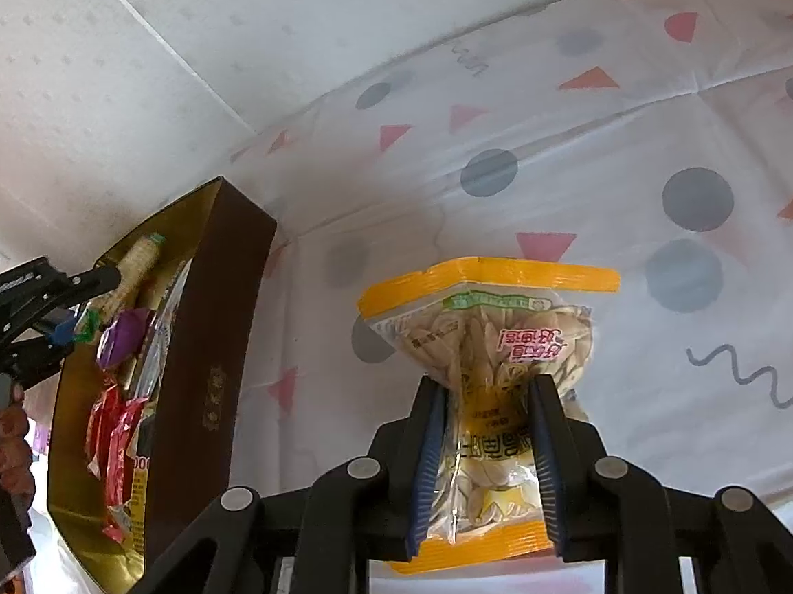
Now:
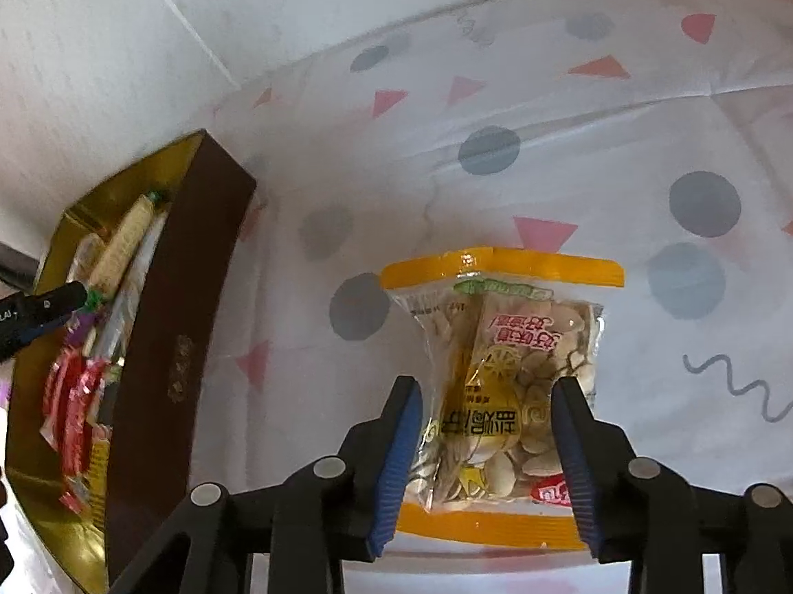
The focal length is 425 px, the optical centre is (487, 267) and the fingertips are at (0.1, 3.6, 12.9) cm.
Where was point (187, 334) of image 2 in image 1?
[220, 366]
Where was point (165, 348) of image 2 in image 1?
[198, 381]
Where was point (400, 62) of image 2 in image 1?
[402, 96]
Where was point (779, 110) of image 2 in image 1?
[768, 97]
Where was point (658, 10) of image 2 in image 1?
[642, 15]
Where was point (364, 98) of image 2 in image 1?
[371, 134]
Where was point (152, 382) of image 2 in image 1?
[187, 411]
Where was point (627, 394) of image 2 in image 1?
[633, 392]
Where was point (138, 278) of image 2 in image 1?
[169, 318]
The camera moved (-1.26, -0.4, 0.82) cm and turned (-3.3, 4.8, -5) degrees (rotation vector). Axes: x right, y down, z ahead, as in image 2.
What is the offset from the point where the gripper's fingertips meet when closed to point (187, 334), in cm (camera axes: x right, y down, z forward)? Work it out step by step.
Match in image 1: (220, 366)
Lens distortion: too large to triangulate
Depth ≈ 18.2 cm
Right of the camera ≈ -15.9 cm
Down from the camera ≈ 3.5 cm
From the fingertips = (right, down, depth) − fingertips = (-15.9, 3.5, 18.2) − (0.1, 3.6, 12.9) = (-16.0, -0.1, 5.3) cm
Between the fingers? no
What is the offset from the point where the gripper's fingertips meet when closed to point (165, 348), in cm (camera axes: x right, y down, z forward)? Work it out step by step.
Match in image 1: (198, 381)
Lens distortion: too large to triangulate
Depth ≈ 16.4 cm
Right of the camera ≈ -16.1 cm
Down from the camera ≈ 4.0 cm
From the fingertips = (right, down, depth) − fingertips = (-16.1, 4.0, 16.4) − (0.1, 3.6, 12.9) = (-16.2, 0.4, 3.5) cm
Between the fingers? no
